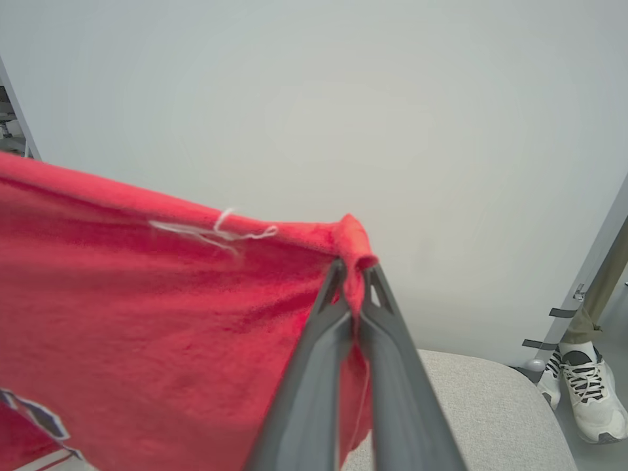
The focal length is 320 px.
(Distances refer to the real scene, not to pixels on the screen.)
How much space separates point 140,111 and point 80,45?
0.155m

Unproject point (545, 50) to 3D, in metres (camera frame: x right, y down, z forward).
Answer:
(0.307, -0.248, 0.389)

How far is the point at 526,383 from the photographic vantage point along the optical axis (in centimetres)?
47.7

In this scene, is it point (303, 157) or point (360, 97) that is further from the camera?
point (303, 157)

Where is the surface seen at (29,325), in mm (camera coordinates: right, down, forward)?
(-127, 40, 150)

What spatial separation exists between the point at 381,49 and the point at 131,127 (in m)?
0.511

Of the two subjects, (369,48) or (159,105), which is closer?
(369,48)

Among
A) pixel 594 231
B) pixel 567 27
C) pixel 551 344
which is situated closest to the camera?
pixel 567 27

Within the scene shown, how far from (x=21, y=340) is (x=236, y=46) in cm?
51.1

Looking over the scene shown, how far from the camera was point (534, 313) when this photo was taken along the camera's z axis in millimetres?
584

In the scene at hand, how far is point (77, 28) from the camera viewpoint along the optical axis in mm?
598

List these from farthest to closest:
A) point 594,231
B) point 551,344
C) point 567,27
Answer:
point 551,344 > point 594,231 > point 567,27

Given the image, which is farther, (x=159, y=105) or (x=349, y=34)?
(x=159, y=105)

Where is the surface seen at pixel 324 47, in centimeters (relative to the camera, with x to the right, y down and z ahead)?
(1.6, -28.5, 48.1)

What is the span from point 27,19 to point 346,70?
631 mm

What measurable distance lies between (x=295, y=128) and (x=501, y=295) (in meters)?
0.496

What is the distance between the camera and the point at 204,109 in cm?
59.6

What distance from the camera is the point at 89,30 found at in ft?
1.942

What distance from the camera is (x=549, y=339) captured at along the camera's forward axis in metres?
0.605

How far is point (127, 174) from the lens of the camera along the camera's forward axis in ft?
2.400

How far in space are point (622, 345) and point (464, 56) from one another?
117.3cm

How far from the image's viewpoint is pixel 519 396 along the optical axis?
450 millimetres

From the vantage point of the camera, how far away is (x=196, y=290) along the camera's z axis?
0.138 meters
